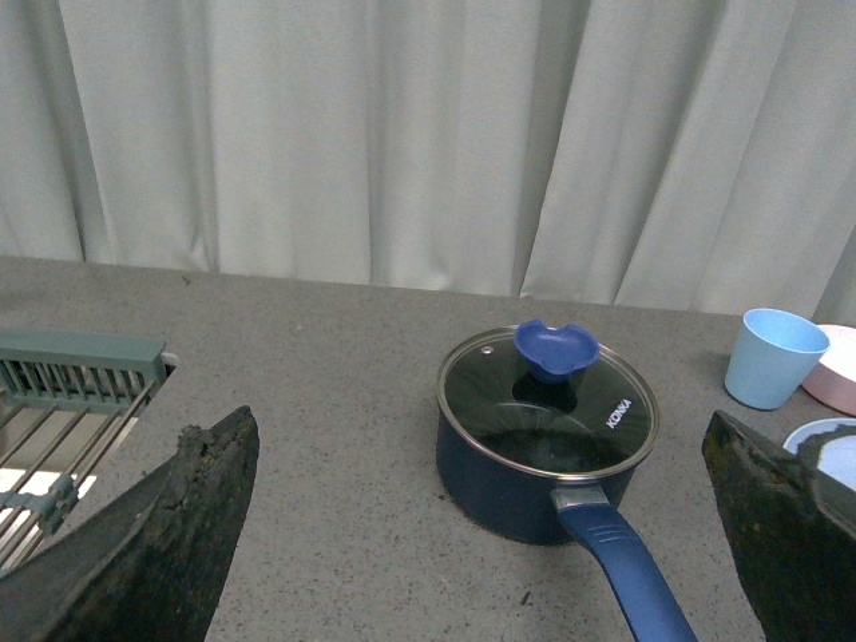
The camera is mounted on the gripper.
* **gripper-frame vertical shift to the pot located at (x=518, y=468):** 0.186 m down
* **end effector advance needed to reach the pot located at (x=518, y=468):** 0.177 m
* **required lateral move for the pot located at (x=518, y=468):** right
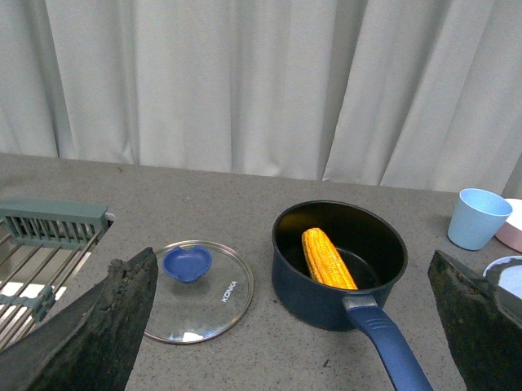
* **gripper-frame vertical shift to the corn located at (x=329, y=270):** 0.206 m down
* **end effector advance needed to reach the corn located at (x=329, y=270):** 0.222 m
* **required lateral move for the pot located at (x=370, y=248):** right
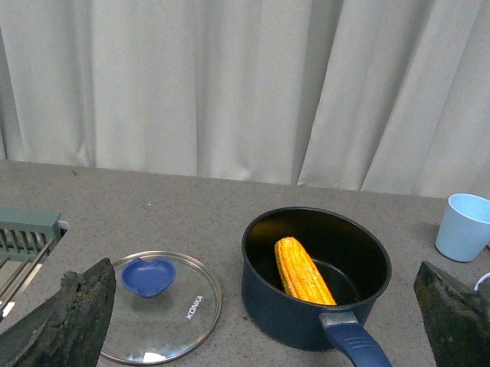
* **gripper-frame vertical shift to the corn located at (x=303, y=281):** 0.206 m down
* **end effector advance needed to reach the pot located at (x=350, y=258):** 0.303 m
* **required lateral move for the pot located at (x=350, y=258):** right
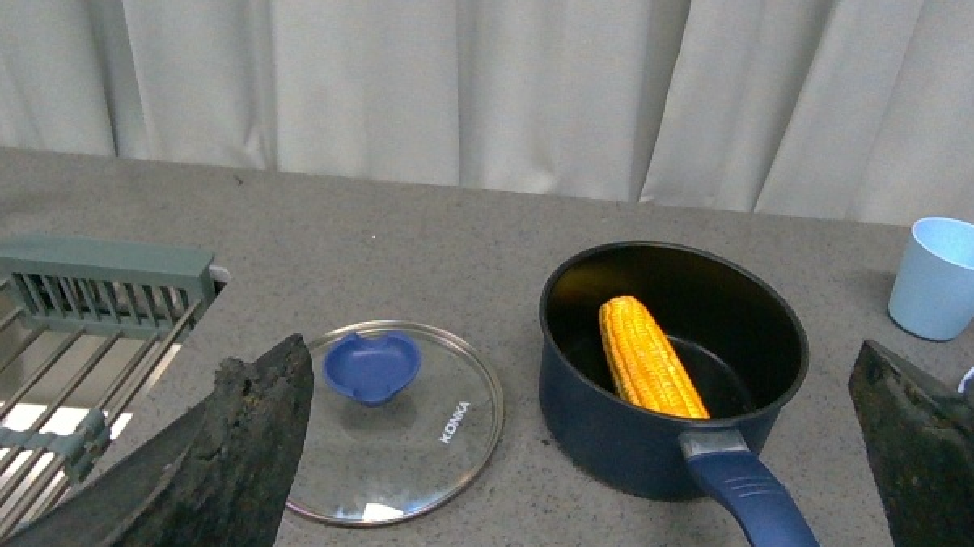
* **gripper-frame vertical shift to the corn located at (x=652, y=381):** 0.206 m down
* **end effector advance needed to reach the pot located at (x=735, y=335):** 0.303 m
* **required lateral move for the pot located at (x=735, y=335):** right
